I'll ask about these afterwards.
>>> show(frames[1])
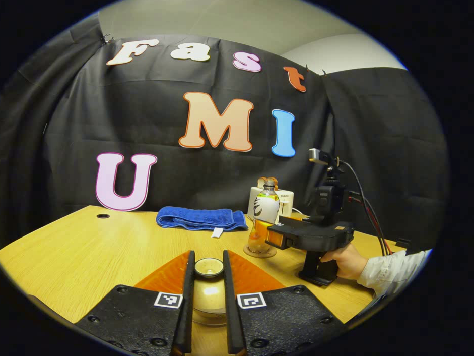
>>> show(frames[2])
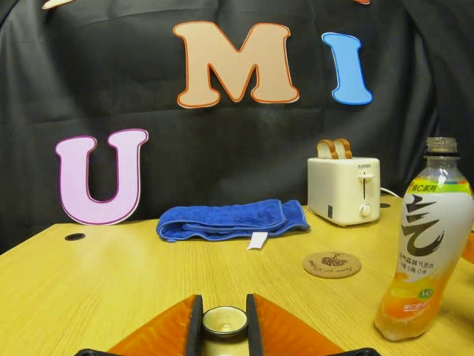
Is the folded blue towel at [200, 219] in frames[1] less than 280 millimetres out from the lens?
no
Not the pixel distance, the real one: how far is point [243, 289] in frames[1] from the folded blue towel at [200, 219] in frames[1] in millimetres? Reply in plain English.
The Euclidean distance from point [243, 289] in frames[1] to the folded blue towel at [200, 219] in frames[1] measures 557 millimetres.
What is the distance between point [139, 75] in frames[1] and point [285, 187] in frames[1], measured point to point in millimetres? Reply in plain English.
A string stretched from point [139, 75] in frames[1] to point [285, 187] in frames[1] would measure 1238 millimetres.
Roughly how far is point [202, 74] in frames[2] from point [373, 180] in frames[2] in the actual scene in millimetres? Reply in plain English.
The 3D distance between point [202, 74] in frames[2] and point [373, 180] in frames[2] comes to 608 millimetres.
